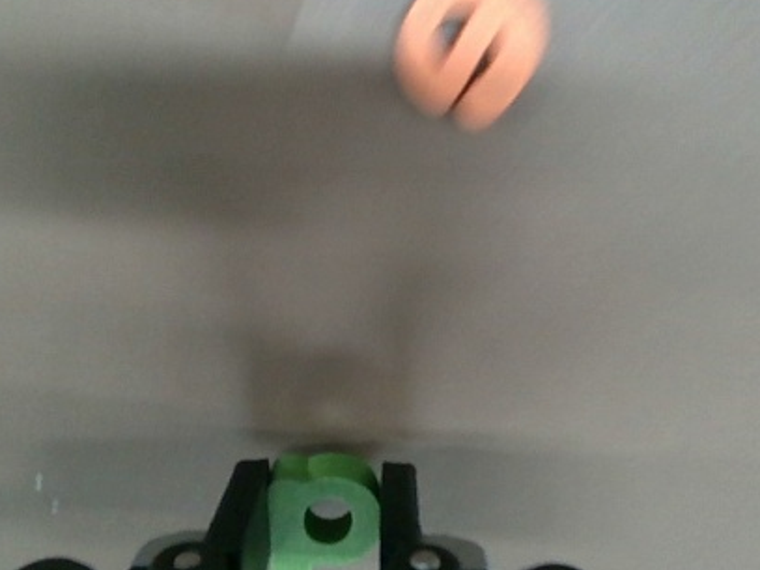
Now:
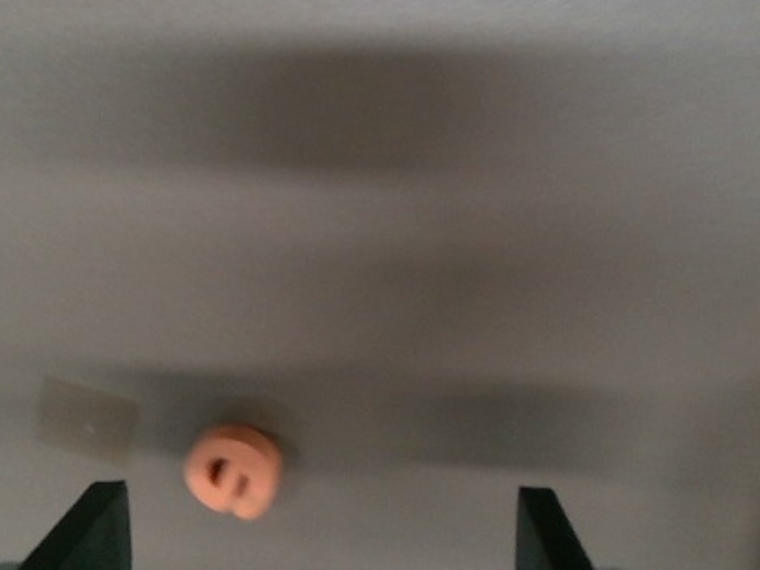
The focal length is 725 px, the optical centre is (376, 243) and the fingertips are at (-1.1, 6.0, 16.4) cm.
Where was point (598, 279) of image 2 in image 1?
out of view
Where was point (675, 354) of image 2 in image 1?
out of view
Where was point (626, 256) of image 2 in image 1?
out of view
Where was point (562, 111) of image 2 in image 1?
out of view
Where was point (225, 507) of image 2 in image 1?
[447, 105]
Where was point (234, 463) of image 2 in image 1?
[488, 12]
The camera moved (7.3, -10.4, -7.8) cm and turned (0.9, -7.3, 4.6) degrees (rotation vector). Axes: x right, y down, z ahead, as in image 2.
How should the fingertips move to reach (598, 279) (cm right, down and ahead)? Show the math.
Same point in image 1: out of view, so can't triangulate
Depth ~ 18.7 cm
Right of the camera = (x - centre x) * depth / focal length = (598 - 376) * 18.7 / 725 = 5.7 cm
Down from the camera = (y - centre y) * depth / focal length = (279 - 243) * 18.7 / 725 = 0.9 cm
Offset = (right, down, depth) - fingertips = (5.7, 0.9, 18.7) - (-1.1, 6.0, 16.4) = (6.8, -5.1, 2.3) cm
Would the fingertips close on that exact spot? no
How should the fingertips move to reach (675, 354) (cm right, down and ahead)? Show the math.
Same point in image 1: out of view, so can't triangulate
Depth ~ 19.0 cm
Right of the camera = (x - centre x) * depth / focal length = (675 - 376) * 19.0 / 725 = 7.8 cm
Down from the camera = (y - centre y) * depth / focal length = (354 - 243) * 19.0 / 725 = 2.9 cm
Offset = (right, down, depth) - fingertips = (7.8, 2.9, 19.0) - (-1.1, 6.0, 16.4) = (8.9, -3.1, 2.6) cm
Would the fingertips close on that exact spot? no
